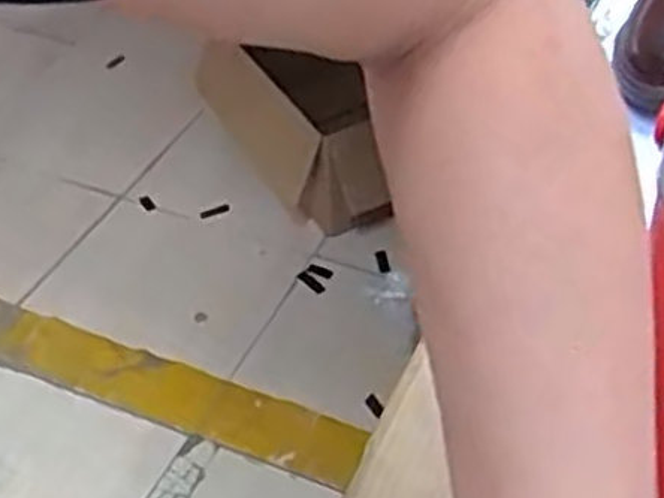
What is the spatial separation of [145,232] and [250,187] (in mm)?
210

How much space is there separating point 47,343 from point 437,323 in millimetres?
1363

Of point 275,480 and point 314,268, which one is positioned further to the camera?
point 314,268

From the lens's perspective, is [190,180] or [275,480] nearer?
[275,480]

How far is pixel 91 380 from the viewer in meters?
1.483

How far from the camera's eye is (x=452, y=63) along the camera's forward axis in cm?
24.9

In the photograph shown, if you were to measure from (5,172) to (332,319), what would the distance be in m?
0.740

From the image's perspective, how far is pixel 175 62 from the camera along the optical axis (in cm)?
192.5

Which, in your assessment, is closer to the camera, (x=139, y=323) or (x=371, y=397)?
(x=371, y=397)

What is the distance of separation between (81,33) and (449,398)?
201.3 centimetres

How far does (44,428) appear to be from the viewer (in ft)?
4.683

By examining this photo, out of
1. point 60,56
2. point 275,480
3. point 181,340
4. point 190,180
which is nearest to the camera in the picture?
point 275,480

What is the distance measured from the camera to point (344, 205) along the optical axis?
1.630 m

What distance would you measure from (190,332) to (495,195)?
1.411m

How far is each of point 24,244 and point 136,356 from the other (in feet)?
1.335

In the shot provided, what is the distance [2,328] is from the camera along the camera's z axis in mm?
1565

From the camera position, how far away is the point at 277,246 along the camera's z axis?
5.540 feet

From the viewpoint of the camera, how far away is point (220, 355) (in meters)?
1.600

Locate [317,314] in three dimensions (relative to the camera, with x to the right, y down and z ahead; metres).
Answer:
(-0.023, 0.110, 1.597)

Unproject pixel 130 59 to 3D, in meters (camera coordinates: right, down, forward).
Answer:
(-0.429, -0.407, 2.034)

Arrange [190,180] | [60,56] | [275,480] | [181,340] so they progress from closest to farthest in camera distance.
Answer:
1. [275,480]
2. [181,340]
3. [190,180]
4. [60,56]

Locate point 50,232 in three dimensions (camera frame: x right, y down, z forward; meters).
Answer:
(-0.523, -0.032, 1.789)

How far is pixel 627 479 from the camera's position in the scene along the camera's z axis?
0.797ft
